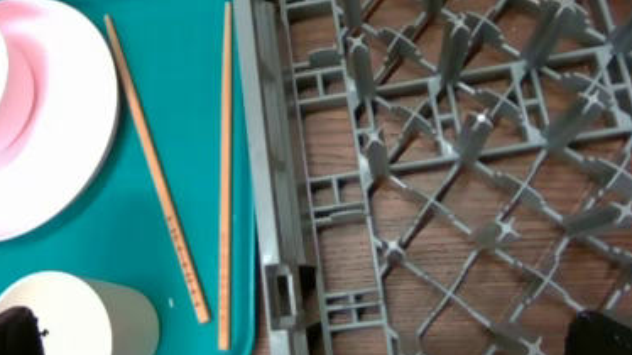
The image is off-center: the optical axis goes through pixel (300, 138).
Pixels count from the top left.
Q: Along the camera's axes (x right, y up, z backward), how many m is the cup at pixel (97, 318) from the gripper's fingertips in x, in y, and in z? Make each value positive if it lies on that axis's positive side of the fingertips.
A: [-0.103, -0.057, -0.182]
